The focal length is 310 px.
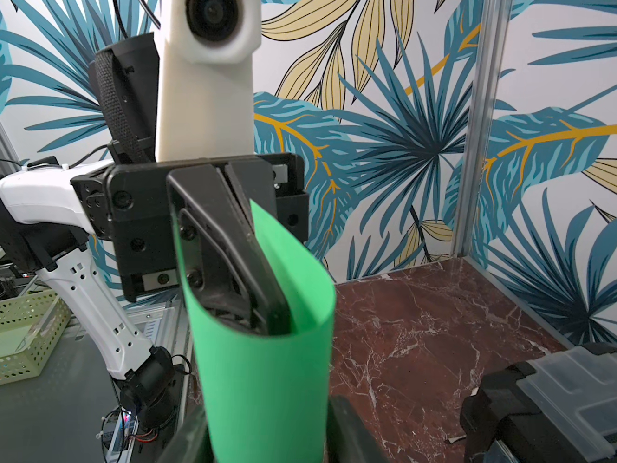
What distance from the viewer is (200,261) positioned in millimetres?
132

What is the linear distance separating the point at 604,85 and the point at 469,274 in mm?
423

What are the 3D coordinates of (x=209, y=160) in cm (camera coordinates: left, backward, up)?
(4.7, -14.2, 3.1)

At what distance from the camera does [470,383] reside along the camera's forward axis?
0.586m

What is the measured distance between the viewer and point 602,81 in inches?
21.17

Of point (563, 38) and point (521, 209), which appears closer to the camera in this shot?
point (563, 38)

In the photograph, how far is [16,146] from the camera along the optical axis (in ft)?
1.850

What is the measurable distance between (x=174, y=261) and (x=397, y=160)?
0.700m

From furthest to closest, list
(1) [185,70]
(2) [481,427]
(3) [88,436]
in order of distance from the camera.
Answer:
(3) [88,436], (2) [481,427], (1) [185,70]

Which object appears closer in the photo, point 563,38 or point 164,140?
point 164,140

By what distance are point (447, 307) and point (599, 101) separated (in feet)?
1.372

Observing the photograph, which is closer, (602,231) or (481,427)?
(481,427)

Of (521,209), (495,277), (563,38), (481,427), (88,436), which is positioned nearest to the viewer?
(481,427)

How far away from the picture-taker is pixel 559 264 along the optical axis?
2.180 feet

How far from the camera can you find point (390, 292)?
0.789 m

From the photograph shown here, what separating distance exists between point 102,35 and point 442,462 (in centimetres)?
86.1

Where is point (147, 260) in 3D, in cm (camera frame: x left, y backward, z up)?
(7.8, -14.1, -1.3)

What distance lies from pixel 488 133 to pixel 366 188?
0.927 ft

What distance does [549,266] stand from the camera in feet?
2.244

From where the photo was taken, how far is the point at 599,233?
0.584 meters

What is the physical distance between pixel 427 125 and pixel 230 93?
0.701 m

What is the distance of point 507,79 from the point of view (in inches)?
27.08

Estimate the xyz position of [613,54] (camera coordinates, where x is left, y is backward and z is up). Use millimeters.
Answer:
(-436, -519, 239)
